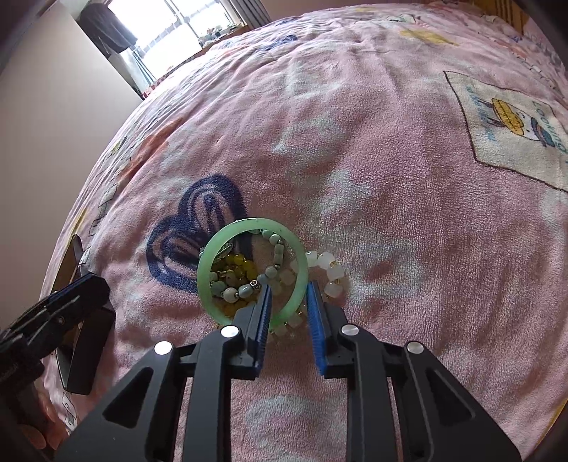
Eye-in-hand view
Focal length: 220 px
What depth would a depth sensor at the camera report for the spot at pixel (112, 237)? approx. 22.4 centimetres
Work out how far the spot at pixel (313, 107) is from the camera's viewpoint. approx. 18.0 centimetres
I need to know which of the spot at pixel (395, 347) and the spot at pixel (405, 252) is farther from the camera. the spot at pixel (405, 252)
How long would a straight line from the spot at pixel (412, 188) to the spot at pixel (313, 107) be? approx. 12.5 centimetres
How far does the camera sit from the spot at pixel (115, 216)? approx. 24.8 centimetres
